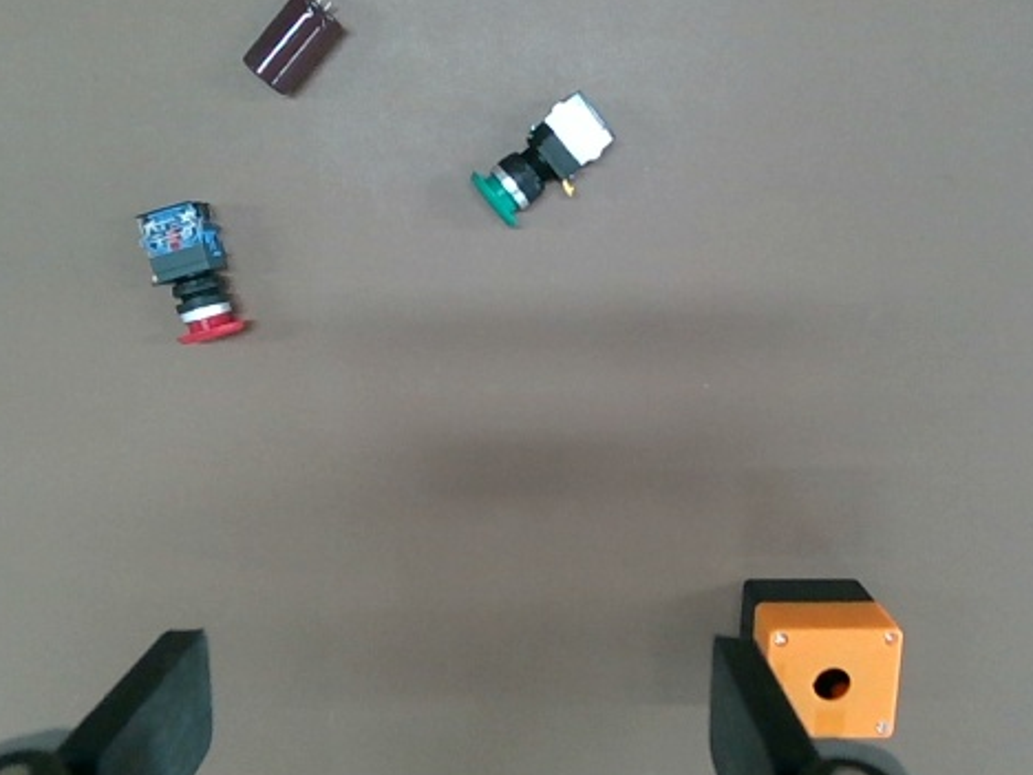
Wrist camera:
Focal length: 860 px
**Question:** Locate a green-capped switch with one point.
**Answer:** (541, 164)

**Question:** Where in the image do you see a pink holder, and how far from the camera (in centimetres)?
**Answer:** not found

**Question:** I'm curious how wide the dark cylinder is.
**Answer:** 3.2 centimetres

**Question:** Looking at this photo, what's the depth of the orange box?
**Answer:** 49.6 centimetres

